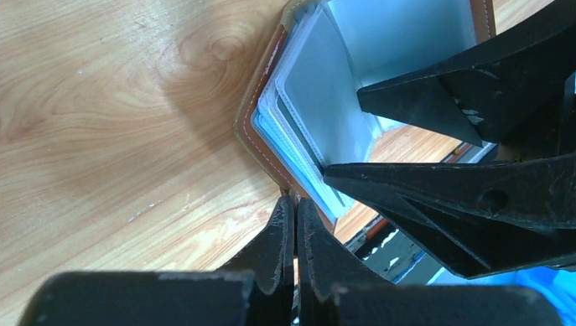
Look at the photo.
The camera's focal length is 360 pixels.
Which is nearer in depth, the point at [29, 183] or the point at [334, 61]? Answer: The point at [29, 183]
Give me the depth of the point at [477, 293]. Answer: Around 3.2 cm
I'd like the distance from the camera to the point at [211, 254]. Answer: Around 19.4 cm
